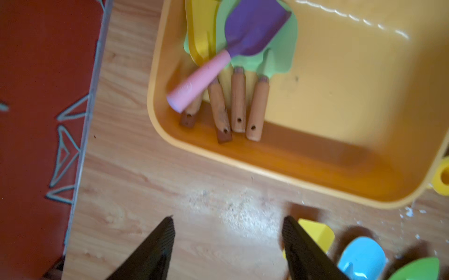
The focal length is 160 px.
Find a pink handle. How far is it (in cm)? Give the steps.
Location: (198, 80)
Endpoints: (171, 107), (229, 54)
Size in the image = √((229 − 171)² + (107 − 54)²) = 79 px
Actual size ≈ 10.3 cm
Distance = focal length × actual size ÷ size in the image = 160 × 10.3 ÷ 79 = 20.9 cm
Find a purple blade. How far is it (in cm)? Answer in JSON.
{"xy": [252, 26], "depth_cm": 22.0}
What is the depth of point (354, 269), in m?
0.274
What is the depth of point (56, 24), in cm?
20.8
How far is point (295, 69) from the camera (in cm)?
23.8
